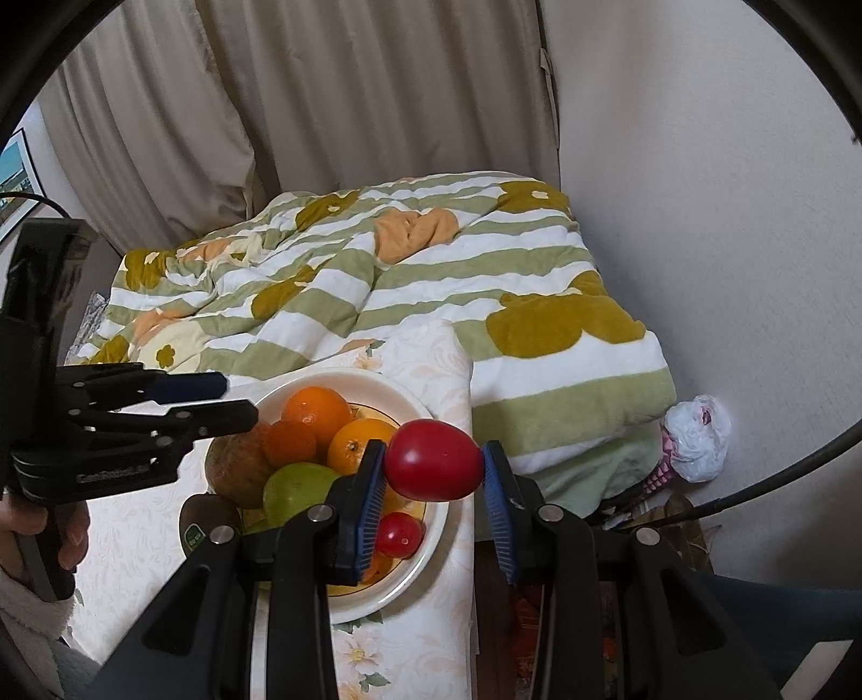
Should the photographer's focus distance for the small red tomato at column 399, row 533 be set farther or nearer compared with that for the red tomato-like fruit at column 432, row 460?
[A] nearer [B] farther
[B] farther
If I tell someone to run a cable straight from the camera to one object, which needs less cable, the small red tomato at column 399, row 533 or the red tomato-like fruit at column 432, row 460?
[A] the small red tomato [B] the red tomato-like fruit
[B] the red tomato-like fruit
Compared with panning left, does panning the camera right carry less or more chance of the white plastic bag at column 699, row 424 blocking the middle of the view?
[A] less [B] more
[B] more
